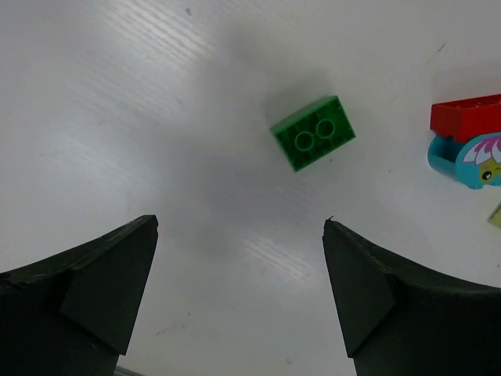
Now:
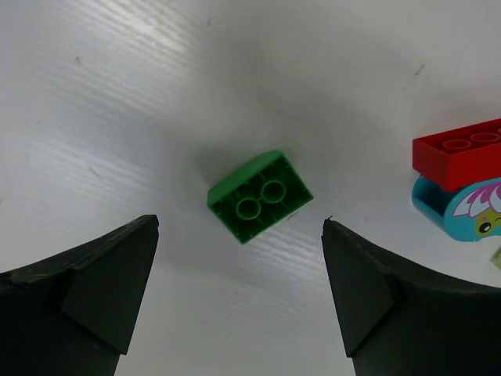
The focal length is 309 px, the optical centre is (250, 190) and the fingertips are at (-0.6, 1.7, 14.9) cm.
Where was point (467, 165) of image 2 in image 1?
[476, 118]
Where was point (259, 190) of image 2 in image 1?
[315, 126]
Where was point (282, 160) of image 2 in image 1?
[335, 102]
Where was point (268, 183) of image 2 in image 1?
[322, 121]
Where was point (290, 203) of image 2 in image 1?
[336, 140]
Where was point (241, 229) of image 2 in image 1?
[296, 158]
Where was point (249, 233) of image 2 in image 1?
[302, 162]
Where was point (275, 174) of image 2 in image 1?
[328, 114]
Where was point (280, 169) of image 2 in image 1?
[333, 110]
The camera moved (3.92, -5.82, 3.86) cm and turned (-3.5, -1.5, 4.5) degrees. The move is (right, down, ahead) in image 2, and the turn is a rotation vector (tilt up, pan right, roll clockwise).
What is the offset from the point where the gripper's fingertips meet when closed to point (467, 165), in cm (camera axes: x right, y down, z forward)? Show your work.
Same point in image 1: (476, 118)
Lens distortion: small
Without the rotation = (476, 118) rotated by (3.5, 1.5, -4.5) degrees = (486, 77)
Disparity in y = 77 − 165 = -88 px
Pixels from centre = 77 − 190 = -113 px
Depth = (focal length × move down − pixels from centre × move ahead) ÷ disparity = (309 × (-5.82) − (-113) × 3.86) ÷ (-88) = (-1798.38 − (-436.18)) ÷ (-88) = -1362.2 ÷ (-88) = 15.5 cm
Right of the camera ≈ 11.1 cm
Down from the camera ≈ -1.3 cm
From the fingertips = (right, down, depth) − fingertips = (11.1, -1.3, 15.5) − (-0.6, 1.7, 14.9) = (11.7, -3.0, 0.6) cm
Would the fingertips close on that exact spot? no
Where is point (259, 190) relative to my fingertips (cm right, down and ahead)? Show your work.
Same point in image 1: (315, 126)
Lens distortion: small
Without the rotation = (315, 126) rotated by (3.5, 1.5, -4.5) degrees = (318, 100)
Disparity in y = 100 − 190 = -90 px
Pixels from centre = 100 − 190 = -90 px
Depth = (focal length × move down − pixels from centre × move ahead) ÷ disparity = (309 × (-5.82) − (-90) × 3.86) ÷ (-90) = (-1798.38 − (-347.4)) ÷ (-90) = -1450.98 ÷ (-90) = 16.1 cm
Right of the camera = (x − centre x) × depth ÷ focal length = (259 − 250) × 16.1 ÷ 309 = 0.5 cm
Down from the camera = (y − centre y) × depth ÷ focal length = (190 − 190) × 16.1 ÷ 309 = 0.0 cm
From the fingertips = (right, down, depth) − fingertips = (0.5, 0.0, 16.1) − (-0.6, 1.7, 14.9) = (1.1, -1.7, 1.2) cm
Would the fingertips close on that exact spot? no
